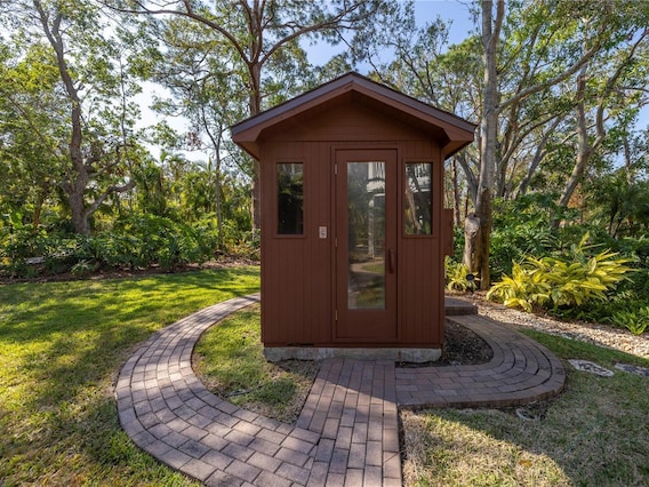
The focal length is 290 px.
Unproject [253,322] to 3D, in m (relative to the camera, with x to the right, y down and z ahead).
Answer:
(-1.15, 1.30, 4.82)

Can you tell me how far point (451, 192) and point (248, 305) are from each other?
26621 mm

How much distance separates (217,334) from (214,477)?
2.62 m

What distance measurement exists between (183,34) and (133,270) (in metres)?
9.24

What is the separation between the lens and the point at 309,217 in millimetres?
3456

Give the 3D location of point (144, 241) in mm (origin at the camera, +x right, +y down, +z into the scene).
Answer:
(-5449, -55, 9168)

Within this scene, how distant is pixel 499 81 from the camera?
40.2ft

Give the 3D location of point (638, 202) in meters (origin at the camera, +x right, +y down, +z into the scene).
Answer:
(7.54, -0.98, 6.58)

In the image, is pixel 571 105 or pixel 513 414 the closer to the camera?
pixel 513 414

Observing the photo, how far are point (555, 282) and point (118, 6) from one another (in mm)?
14682

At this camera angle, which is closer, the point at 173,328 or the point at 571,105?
the point at 173,328

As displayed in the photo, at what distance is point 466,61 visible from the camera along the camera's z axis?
39.2ft

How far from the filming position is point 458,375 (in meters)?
3.04

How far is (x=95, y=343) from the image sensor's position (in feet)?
13.4

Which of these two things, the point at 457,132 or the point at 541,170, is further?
the point at 541,170

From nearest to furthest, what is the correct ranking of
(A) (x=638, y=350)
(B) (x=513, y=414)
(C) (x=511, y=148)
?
(B) (x=513, y=414) < (A) (x=638, y=350) < (C) (x=511, y=148)

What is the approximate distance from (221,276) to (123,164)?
9.74 m

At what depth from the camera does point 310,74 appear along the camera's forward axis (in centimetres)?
1304

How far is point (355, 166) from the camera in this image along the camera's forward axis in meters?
3.39

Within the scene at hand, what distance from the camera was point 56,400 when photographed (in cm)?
286

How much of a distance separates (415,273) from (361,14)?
1161 centimetres

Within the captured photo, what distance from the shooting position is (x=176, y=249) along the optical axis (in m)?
9.24

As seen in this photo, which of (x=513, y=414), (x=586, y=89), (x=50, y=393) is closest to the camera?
(x=513, y=414)
